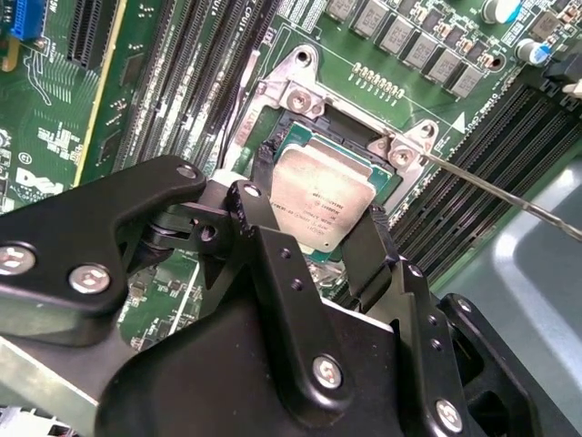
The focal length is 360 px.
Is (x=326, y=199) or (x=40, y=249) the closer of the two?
(x=40, y=249)

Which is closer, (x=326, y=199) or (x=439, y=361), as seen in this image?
(x=439, y=361)

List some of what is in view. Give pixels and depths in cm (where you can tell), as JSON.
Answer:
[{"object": "cpu", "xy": [323, 188], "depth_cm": 14.3}, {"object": "thin wire lever", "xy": [491, 188]}]

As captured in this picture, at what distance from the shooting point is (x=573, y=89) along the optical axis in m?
0.120

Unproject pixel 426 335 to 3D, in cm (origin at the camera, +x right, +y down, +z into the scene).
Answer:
(3.4, 2.9, 8.8)

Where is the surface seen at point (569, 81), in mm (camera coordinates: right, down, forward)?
(91, -44, 116)

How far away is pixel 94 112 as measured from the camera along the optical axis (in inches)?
4.09

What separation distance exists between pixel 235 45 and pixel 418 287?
100 mm

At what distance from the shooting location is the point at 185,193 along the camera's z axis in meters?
0.098

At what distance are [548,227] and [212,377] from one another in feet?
0.520

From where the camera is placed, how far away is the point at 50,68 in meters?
0.128

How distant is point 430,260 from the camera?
0.577 ft

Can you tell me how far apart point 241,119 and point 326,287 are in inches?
3.66

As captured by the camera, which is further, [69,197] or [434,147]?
[434,147]

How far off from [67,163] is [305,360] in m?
0.137

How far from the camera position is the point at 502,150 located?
0.144 meters

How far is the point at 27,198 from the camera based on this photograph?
0.157 m

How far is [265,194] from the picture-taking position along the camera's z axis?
0.381 feet
